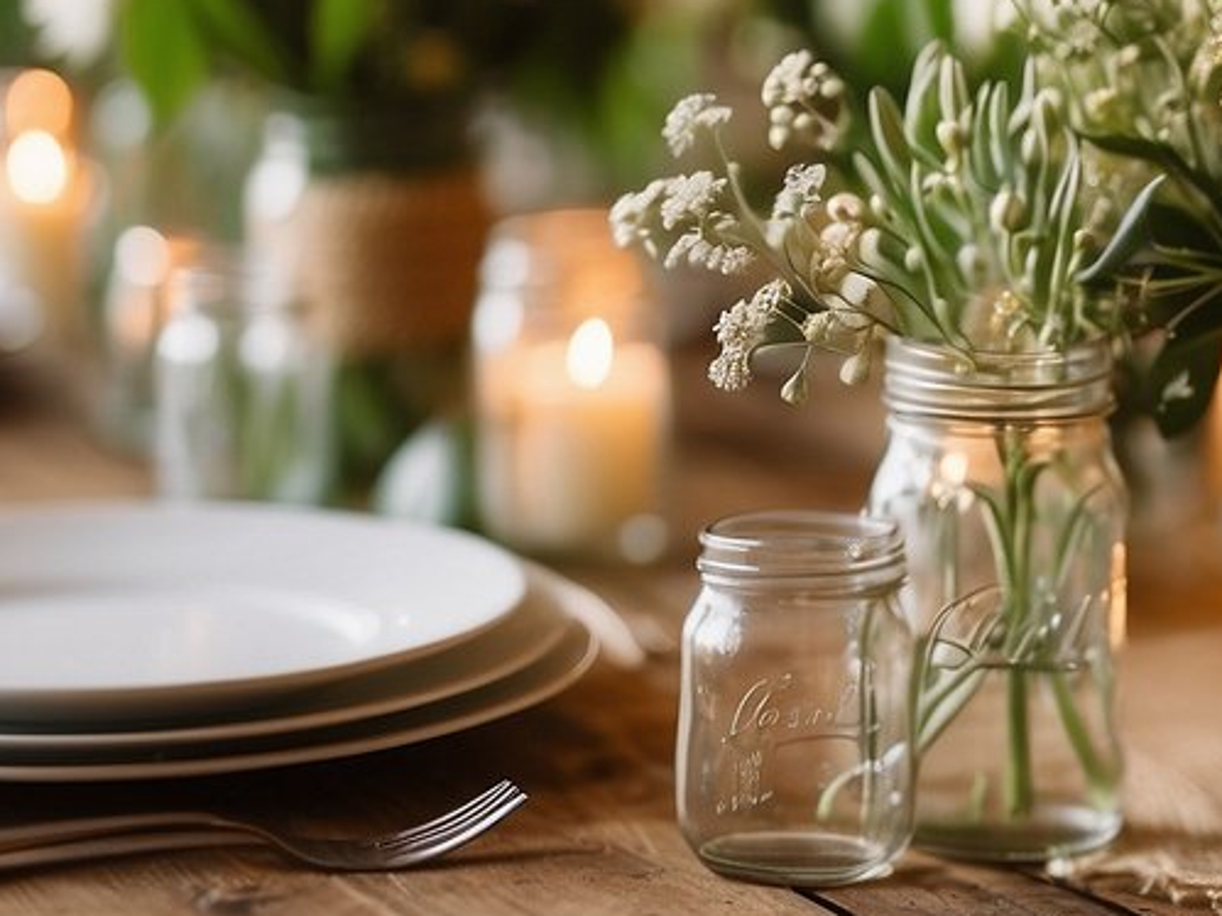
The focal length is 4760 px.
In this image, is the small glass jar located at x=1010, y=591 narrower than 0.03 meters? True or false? false
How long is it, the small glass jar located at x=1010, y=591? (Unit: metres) 0.14 meters, roughly.
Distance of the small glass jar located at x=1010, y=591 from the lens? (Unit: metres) It's about 1.32 meters away.
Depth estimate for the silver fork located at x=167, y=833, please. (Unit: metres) Depth: 1.29 meters.
